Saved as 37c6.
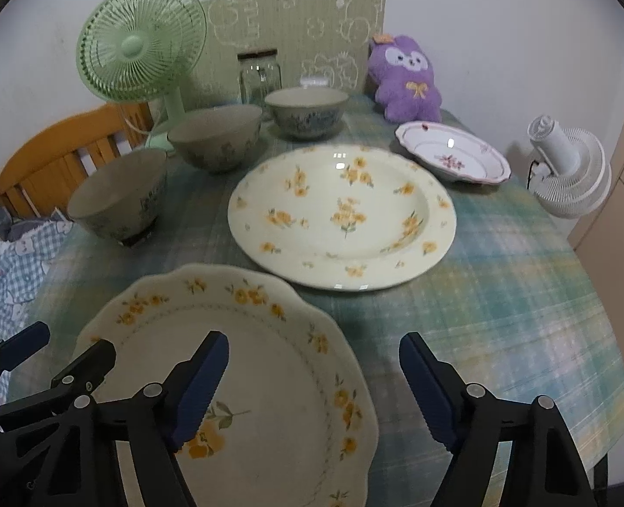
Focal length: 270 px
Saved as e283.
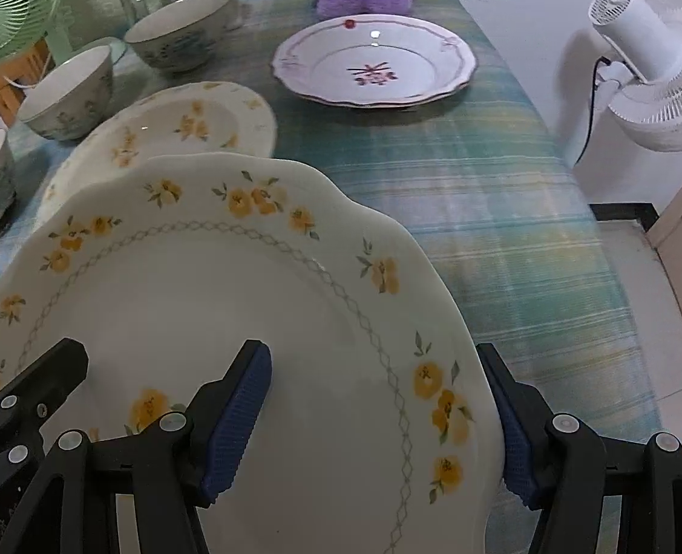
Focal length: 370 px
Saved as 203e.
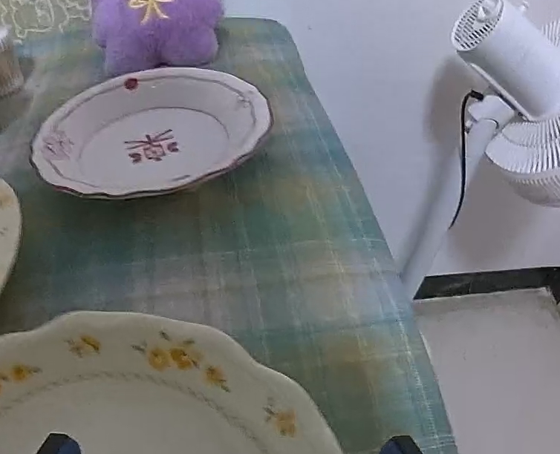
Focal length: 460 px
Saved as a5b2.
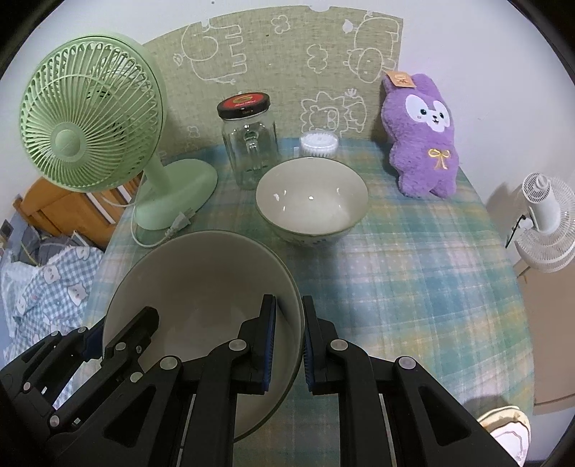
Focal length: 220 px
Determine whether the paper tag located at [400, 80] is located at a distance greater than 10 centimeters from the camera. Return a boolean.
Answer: True
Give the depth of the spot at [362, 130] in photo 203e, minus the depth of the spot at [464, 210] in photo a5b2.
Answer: 45.2 centimeters.
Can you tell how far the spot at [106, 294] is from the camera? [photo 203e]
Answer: 24.6 centimeters.
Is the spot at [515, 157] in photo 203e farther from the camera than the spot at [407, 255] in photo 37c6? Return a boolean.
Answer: True
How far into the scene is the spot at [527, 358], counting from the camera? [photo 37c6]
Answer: 15.4 centimeters.
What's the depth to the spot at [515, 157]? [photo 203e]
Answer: 53.6 centimeters.
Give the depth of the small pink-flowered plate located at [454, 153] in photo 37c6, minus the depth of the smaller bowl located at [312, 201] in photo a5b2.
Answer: 8.1 centimeters.
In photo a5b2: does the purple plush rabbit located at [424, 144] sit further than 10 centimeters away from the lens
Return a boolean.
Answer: True
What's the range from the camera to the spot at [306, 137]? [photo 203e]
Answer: 36.1 centimeters.
